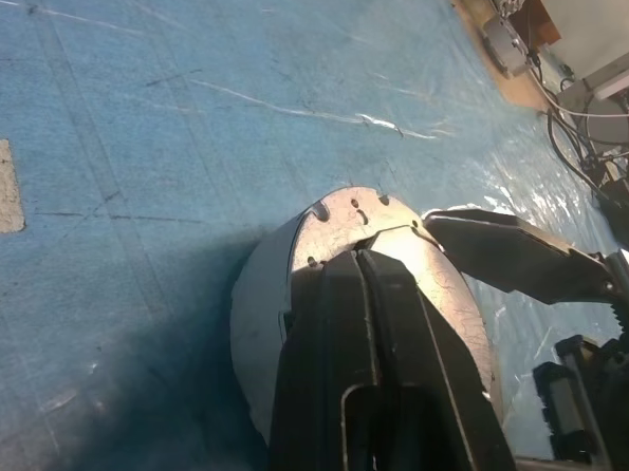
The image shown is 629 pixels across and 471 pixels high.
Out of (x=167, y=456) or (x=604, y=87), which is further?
(x=604, y=87)

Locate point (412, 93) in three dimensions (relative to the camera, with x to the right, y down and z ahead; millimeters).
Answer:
(75, -109, 321)

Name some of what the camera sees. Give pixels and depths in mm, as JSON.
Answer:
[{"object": "closed lid", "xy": [446, 293], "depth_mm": 129}]

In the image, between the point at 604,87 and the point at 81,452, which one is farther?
the point at 604,87

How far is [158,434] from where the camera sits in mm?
97

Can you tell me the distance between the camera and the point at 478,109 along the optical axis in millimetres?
437

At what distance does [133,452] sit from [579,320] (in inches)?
15.84

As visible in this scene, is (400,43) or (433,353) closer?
(433,353)

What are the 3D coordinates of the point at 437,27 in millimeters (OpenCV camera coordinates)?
(135, -230, 461)

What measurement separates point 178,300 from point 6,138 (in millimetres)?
58

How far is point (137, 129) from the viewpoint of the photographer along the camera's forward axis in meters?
0.130

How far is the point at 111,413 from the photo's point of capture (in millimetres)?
92

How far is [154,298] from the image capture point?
0.362ft

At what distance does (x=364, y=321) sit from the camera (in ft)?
0.232

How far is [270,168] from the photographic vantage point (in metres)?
0.167

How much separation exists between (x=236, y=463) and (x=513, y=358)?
0.669 ft

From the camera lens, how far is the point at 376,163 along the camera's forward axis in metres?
0.232
